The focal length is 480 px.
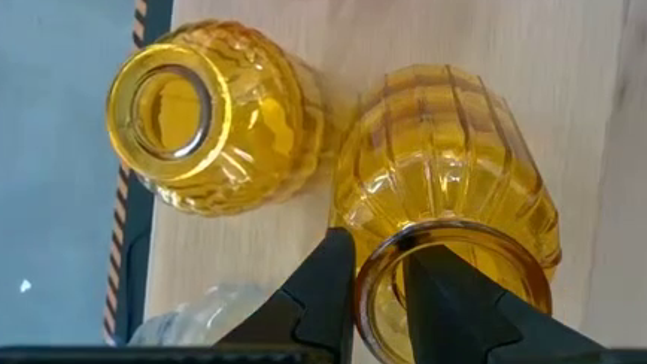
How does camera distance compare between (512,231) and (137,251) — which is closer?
(512,231)

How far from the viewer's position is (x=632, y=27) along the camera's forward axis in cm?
30.5

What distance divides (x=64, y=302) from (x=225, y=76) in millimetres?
1580

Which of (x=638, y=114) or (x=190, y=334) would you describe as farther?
(x=638, y=114)

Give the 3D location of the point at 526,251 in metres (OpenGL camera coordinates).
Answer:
(0.042, -0.014, -0.099)

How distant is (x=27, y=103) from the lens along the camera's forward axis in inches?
57.76

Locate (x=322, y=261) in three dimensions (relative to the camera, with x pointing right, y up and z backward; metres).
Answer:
(0.000, -0.014, -0.087)

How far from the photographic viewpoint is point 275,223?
221 millimetres

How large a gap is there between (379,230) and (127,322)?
4.781 feet

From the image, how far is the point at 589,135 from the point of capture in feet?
0.604

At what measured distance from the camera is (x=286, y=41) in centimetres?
21.6

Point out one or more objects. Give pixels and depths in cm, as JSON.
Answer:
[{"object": "amber vase", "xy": [458, 179], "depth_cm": 10.1}]

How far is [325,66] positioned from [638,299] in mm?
264

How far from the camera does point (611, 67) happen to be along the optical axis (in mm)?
180

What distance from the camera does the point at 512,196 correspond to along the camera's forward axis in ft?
0.337

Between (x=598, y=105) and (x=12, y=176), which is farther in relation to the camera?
(x=12, y=176)

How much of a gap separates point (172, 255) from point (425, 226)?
0.169 metres

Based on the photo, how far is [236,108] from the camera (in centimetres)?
12.9
